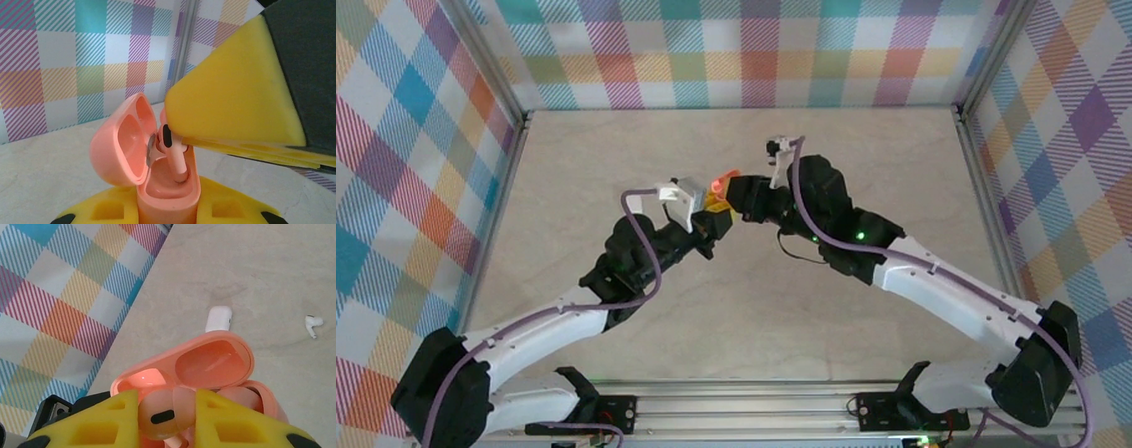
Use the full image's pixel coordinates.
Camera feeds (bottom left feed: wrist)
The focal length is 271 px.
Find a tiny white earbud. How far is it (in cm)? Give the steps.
Location: (314, 324)
Endpoints: (314, 316), (314, 338)
Span in the image = 338 - 316 = 22 px
True span ~ 3.0 cm
Distance from the camera = focal length * true span / span in the image = 271 * 3.0 / 22 = 37.0 cm
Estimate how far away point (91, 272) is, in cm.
71.1
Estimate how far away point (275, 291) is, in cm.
45.3
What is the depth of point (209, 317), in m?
0.492
